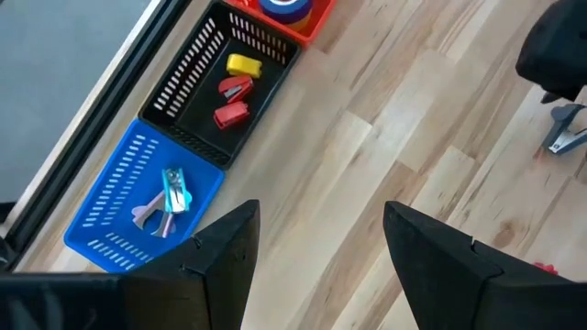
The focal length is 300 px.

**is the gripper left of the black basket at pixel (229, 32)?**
No.

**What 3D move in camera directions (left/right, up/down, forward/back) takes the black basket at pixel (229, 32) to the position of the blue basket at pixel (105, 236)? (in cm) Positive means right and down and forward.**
(-14.1, 24.3, -1.6)

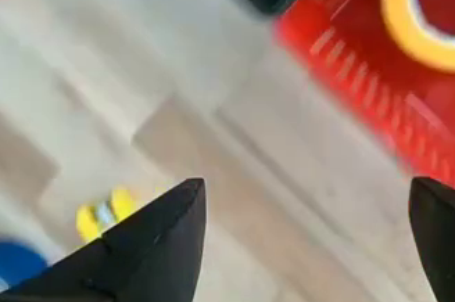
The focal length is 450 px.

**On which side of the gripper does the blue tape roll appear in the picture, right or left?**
left

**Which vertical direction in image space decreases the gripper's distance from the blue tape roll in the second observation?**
down

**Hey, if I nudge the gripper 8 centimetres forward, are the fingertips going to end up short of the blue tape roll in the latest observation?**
Yes.

